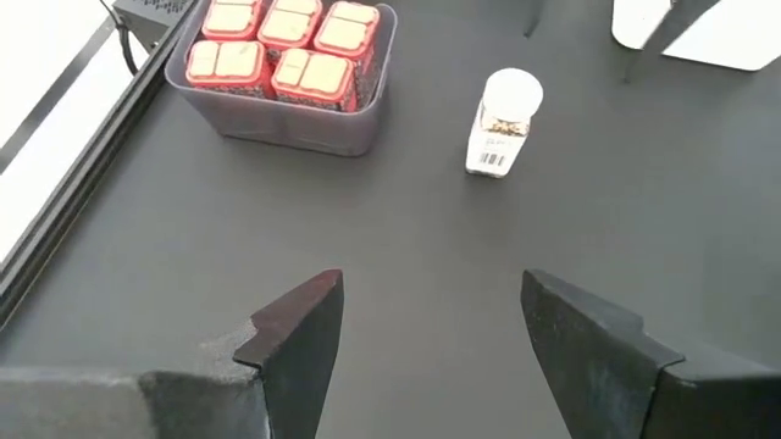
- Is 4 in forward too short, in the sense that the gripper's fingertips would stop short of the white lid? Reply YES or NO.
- YES.
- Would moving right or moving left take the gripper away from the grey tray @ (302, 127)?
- Right.
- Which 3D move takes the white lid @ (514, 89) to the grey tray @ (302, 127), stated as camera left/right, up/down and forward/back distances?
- 7.2 in to the left, then 0.6 in down, then 2.4 in forward.
